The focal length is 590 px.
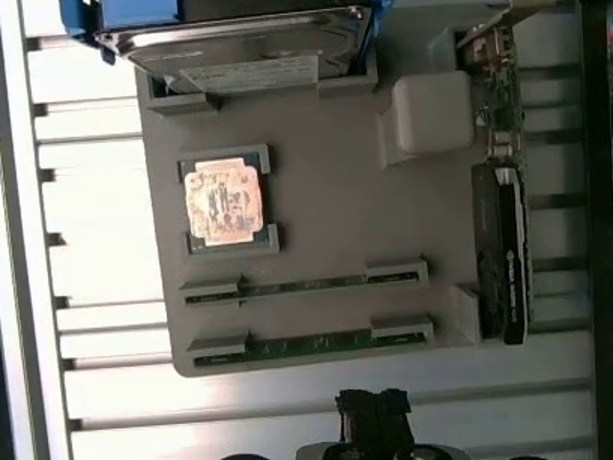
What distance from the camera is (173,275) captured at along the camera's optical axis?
365mm

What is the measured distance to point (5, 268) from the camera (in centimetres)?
37.6

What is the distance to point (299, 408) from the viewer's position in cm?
37.9

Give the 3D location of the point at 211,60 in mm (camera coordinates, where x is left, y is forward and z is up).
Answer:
(39, 246, 70)

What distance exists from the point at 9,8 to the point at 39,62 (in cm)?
3.6

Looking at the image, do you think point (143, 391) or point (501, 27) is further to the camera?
point (143, 391)

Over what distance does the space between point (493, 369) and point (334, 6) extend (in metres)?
0.261

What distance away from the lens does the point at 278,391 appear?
1.241ft

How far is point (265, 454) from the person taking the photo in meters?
0.383

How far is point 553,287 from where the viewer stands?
0.369m

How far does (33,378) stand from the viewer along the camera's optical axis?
1.261ft

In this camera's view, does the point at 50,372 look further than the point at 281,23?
Yes

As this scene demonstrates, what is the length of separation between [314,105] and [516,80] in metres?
0.122

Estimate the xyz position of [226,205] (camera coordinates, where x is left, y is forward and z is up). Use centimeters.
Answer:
(4.6, 34.6, 1.4)

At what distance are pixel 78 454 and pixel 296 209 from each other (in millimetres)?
214

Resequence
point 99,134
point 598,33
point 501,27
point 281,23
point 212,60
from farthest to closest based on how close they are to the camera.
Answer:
point 99,134
point 598,33
point 501,27
point 212,60
point 281,23

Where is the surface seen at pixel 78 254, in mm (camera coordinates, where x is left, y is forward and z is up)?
(142, 376, -15)

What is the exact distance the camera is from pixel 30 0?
14.29 inches

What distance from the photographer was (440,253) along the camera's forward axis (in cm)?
35.6

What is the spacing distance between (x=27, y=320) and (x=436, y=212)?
0.265 metres

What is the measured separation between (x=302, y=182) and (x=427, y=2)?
13.3 centimetres

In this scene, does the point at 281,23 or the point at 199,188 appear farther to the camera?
the point at 199,188

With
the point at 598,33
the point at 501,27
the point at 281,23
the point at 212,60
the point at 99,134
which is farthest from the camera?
the point at 99,134
